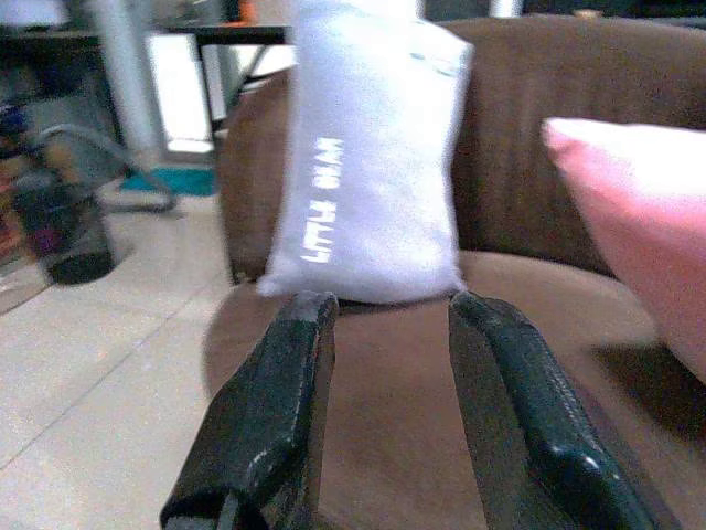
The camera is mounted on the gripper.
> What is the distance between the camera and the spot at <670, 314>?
34 centimeters
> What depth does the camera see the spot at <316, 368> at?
7 centimeters
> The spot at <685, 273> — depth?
31 centimeters
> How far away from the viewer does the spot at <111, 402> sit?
97 centimeters
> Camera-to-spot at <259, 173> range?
61 centimeters
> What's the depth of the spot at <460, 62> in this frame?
62 centimeters
